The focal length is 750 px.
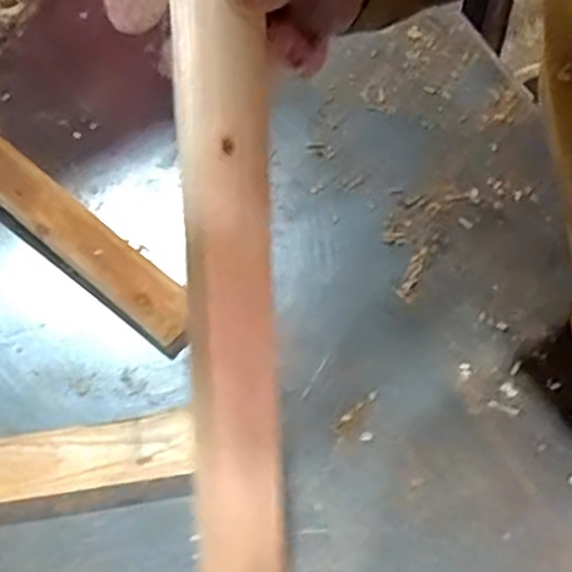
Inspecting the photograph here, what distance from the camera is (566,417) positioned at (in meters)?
0.489

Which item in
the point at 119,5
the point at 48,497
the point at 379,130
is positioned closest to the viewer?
the point at 119,5

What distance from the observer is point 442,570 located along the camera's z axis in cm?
44.4

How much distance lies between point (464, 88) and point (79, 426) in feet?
1.367

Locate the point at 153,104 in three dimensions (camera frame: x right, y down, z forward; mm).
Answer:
(-118, -159, 662)

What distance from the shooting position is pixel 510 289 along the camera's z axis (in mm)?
540

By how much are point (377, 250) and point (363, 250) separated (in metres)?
0.010

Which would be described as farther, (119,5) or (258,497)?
(258,497)

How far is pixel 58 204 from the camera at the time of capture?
573 mm

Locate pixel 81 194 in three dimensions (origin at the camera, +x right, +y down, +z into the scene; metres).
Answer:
(-0.169, -0.075, 0.618)

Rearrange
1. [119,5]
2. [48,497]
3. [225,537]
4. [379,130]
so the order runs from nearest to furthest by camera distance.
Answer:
[119,5] → [225,537] → [48,497] → [379,130]

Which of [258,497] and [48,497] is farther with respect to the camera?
[48,497]

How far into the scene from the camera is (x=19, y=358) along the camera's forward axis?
53.5cm

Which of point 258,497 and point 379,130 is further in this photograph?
point 379,130

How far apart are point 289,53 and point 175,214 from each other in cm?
32.9

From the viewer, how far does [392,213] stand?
1.911 feet

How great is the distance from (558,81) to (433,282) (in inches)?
11.60

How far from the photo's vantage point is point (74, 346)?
1.791 ft

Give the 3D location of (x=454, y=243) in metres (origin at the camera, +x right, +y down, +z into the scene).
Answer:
(0.126, -0.031, 0.564)

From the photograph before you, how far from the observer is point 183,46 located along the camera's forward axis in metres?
0.299

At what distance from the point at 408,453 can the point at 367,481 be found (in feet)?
0.106

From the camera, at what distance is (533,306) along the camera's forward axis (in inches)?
21.00

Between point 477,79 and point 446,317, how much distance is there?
233mm
